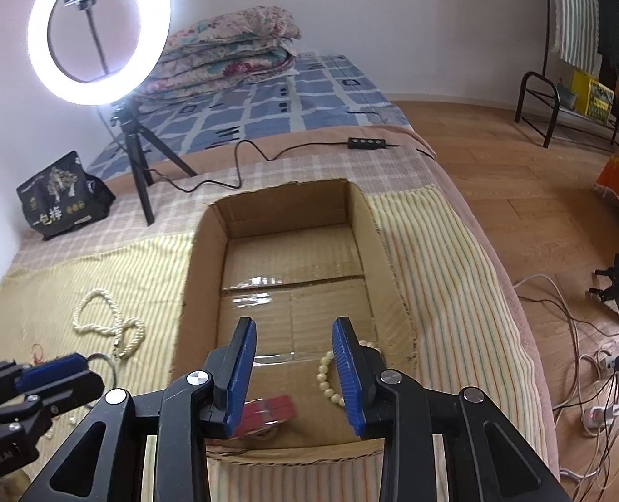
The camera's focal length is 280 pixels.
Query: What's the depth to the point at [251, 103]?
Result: 765mm
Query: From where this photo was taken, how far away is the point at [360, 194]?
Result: 279mm
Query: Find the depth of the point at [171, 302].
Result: 289mm
